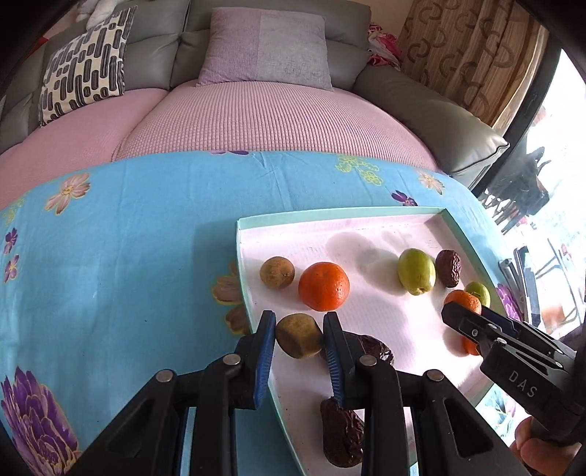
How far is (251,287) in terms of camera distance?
0.178 meters

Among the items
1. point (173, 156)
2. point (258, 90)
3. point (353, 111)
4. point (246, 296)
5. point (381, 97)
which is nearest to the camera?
point (246, 296)

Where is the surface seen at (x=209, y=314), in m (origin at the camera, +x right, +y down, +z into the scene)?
(-0.067, 0.043, 0.160)

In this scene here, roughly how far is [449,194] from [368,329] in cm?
36.1

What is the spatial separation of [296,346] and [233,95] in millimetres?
518

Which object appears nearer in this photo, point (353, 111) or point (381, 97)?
point (353, 111)

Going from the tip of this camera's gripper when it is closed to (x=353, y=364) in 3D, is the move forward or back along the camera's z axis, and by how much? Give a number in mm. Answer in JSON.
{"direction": "back", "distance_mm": 51}

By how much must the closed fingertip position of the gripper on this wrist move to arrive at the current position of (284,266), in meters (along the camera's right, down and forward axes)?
(-0.009, -0.029, 0.038)

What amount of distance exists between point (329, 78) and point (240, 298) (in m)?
0.708

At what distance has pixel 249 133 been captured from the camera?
1.058 ft

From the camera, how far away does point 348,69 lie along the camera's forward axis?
636mm

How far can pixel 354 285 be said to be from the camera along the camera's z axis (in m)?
0.199

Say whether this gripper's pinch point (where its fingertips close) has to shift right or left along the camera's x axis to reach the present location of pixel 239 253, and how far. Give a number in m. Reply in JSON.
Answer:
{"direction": "left", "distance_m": 0.042}

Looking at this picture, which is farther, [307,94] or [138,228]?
[307,94]

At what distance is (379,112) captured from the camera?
20.26 inches

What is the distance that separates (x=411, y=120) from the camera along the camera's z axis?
0.518 metres

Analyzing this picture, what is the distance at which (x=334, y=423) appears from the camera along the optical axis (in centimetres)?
11.4

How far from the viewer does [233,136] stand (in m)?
0.313

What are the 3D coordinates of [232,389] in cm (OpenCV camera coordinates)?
(-2.3, 4.6, 6.8)

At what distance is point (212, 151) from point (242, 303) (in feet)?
0.725

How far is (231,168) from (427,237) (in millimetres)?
270

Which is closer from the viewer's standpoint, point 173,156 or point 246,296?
point 246,296

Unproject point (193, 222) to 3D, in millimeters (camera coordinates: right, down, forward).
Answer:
(-100, -35, 200)

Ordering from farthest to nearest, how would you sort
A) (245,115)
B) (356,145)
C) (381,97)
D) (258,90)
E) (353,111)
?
(381,97) → (353,111) → (258,90) → (356,145) → (245,115)

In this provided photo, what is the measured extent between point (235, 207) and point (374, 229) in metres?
0.156

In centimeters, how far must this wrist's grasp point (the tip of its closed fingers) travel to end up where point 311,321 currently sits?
1.7

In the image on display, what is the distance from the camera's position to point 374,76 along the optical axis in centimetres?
62.3
